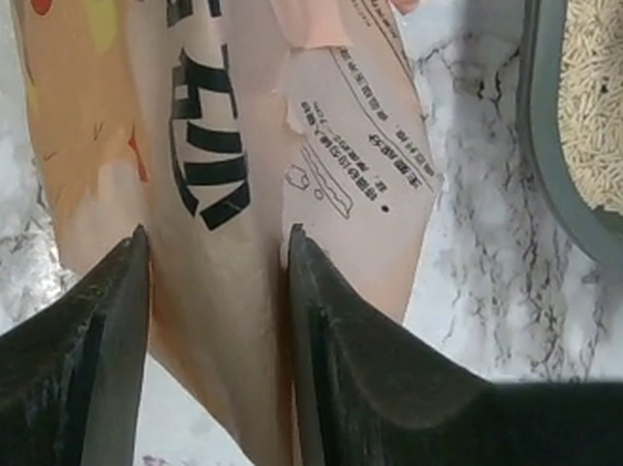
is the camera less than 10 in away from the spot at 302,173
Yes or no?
Yes.
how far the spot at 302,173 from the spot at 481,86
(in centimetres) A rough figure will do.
It comes to 14 cm.
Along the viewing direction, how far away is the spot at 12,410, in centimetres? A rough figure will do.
About 7 cm from the camera.
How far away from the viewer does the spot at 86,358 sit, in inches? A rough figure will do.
Approximately 4 in.
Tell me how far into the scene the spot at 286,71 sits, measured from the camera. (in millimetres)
That's 167 mm.
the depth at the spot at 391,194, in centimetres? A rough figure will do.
About 18 cm.
